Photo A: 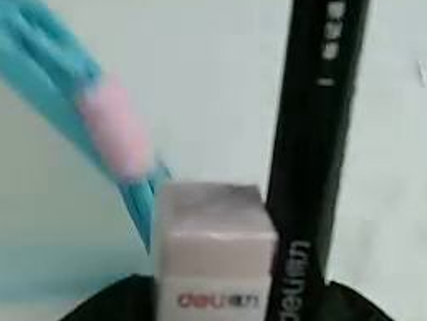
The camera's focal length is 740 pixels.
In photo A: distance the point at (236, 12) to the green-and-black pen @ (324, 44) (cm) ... 37.7
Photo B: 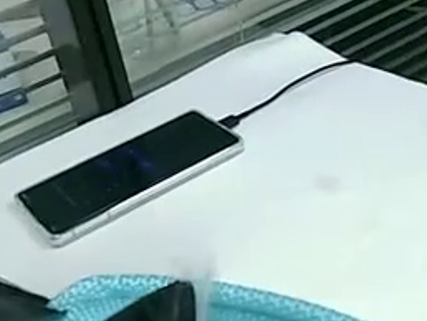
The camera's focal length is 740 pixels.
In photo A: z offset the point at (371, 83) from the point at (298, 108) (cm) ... 30.4
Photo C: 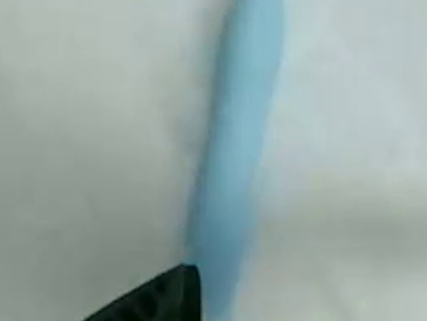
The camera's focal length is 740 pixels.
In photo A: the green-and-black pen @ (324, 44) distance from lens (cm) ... 11.3
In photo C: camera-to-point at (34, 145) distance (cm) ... 16.7
